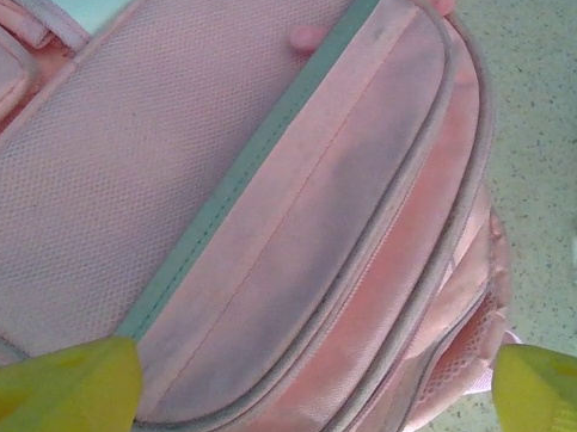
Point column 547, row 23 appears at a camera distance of 400 mm.
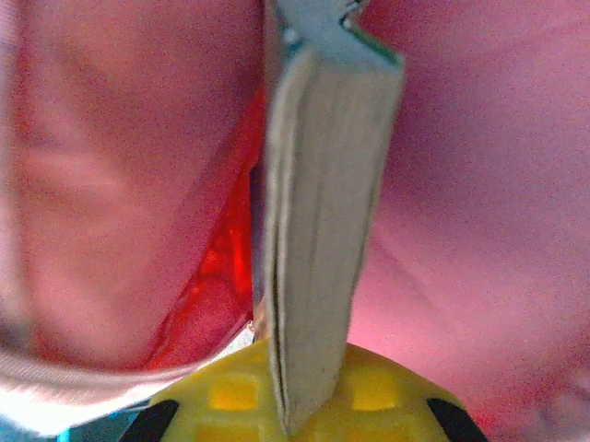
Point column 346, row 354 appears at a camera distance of 78 mm.
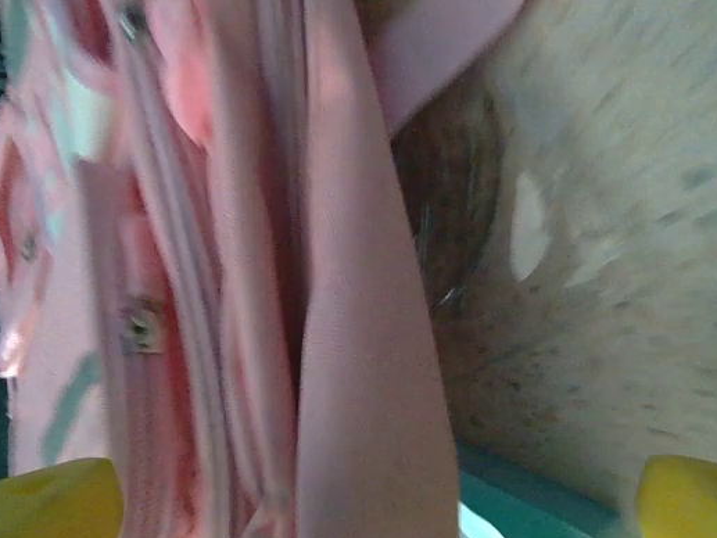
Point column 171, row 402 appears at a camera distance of 140 mm.
